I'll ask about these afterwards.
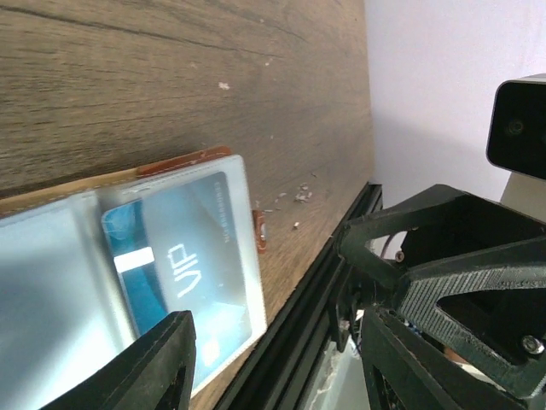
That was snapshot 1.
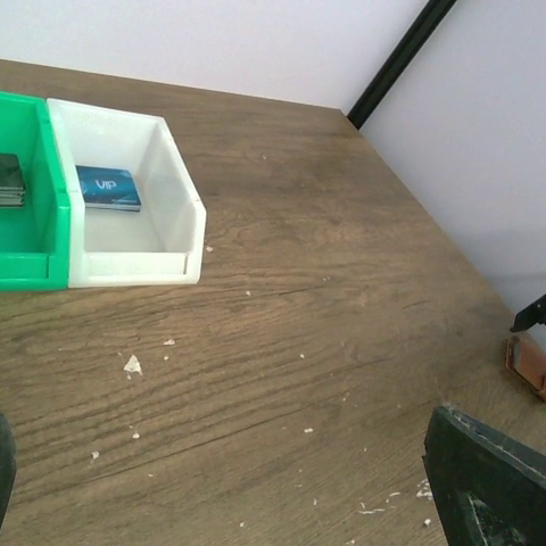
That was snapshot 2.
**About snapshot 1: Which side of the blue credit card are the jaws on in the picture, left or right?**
Right.

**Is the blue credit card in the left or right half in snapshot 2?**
Left.

